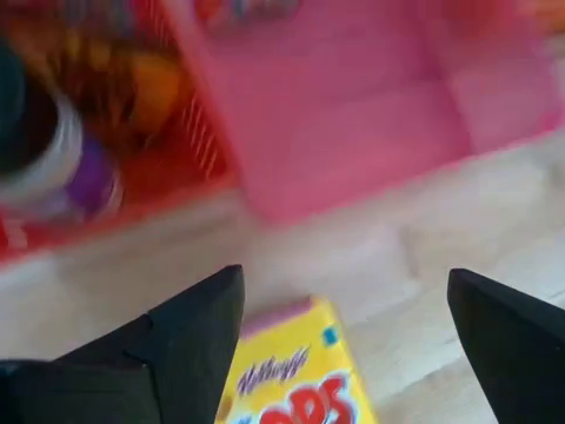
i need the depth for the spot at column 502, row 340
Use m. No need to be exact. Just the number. 0.08
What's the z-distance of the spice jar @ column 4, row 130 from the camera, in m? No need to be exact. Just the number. 0.10
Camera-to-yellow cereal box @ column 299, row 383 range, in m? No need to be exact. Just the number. 0.17
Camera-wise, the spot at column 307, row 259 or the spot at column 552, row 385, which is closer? spot at column 552, row 385
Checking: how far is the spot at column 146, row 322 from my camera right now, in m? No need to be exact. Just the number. 0.07
